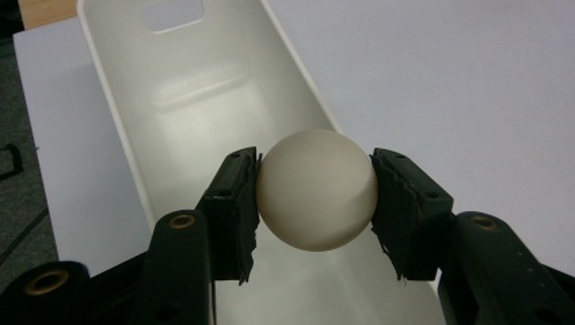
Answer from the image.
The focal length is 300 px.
What's the distance to point (x=366, y=19) from the camera position? Answer: Its depth is about 295 mm.
What's the length of the vector from point (x=261, y=172) to point (x=366, y=19)? Answer: 265 mm
Along the viewing direction, how far away is point (x=354, y=111)? Answer: It's about 255 mm away.
What's farther from the viewpoint: point (x=4, y=130) or point (x=238, y=38)? Answer: Point (x=4, y=130) is deeper.
What is the true 3D distance from point (x=354, y=111) to point (x=503, y=102)? Answer: approx 141 mm
Need depth of point (x=503, y=102) from the camera. Answer: Around 267 mm.
distance point (x=238, y=38) and point (x=202, y=146) Answer: They're about 91 mm apart.
Which is closest to the camera between point (x=261, y=172) and point (x=202, y=146)? Answer: Point (x=261, y=172) is nearer.
